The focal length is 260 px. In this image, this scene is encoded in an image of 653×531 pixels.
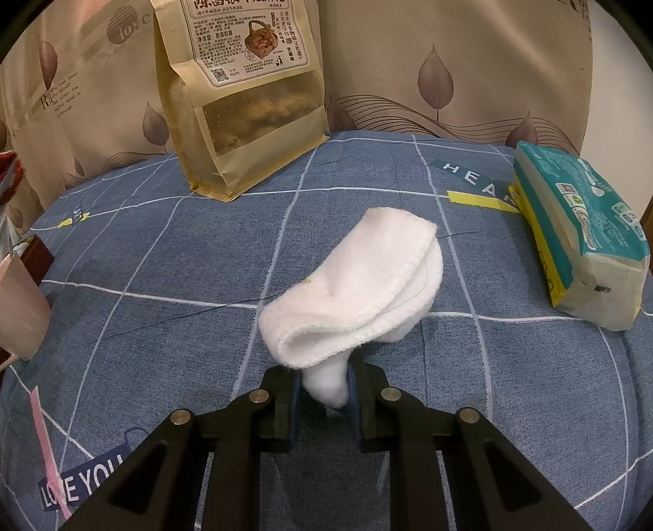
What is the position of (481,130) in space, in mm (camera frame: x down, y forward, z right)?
(-203, 294, 227)

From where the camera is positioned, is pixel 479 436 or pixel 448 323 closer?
pixel 479 436

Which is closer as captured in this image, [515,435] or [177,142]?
[515,435]

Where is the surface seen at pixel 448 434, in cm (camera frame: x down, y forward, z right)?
(5.1, 6.0, 3.7)

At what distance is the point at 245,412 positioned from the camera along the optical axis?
6.7cm

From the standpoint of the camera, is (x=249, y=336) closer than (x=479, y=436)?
No

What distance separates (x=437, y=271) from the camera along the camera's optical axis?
3.71 inches

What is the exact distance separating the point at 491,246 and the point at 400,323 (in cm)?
12.9

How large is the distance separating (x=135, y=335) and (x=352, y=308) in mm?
148

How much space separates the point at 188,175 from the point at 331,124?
208mm

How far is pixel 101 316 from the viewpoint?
146 mm

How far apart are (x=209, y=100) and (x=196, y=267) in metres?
0.14

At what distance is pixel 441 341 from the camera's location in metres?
0.12

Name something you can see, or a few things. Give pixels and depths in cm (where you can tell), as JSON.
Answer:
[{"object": "white towel", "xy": [359, 288], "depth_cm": 9.6}, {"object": "snack pouch", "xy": [241, 98], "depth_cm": 18.8}, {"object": "tissue pack", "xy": [578, 233]}, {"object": "pink cup", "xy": [13, 304]}, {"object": "blue checked bedsheet", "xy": [156, 262], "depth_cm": 18.0}]

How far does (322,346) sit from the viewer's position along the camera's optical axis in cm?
8.3

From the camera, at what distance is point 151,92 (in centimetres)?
28.9

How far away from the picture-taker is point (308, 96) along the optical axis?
0.25m

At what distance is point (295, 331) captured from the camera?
82mm
